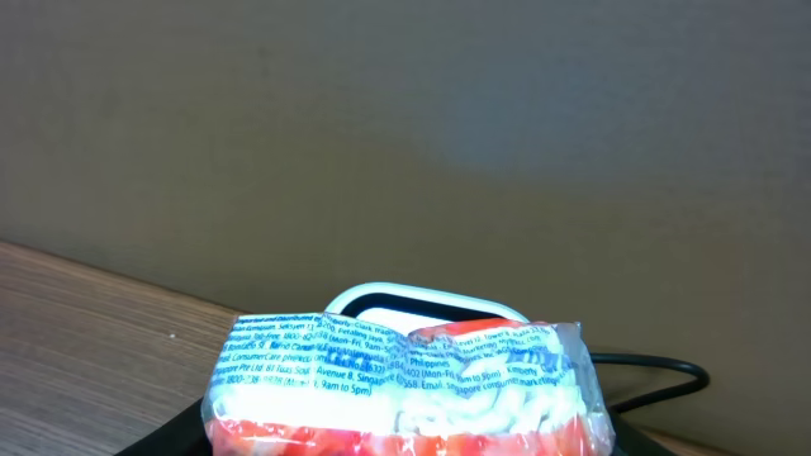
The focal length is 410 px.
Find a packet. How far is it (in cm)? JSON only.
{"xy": [331, 386], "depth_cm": 6.3}
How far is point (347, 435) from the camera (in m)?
0.060
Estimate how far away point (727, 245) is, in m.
0.178
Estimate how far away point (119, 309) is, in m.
0.276
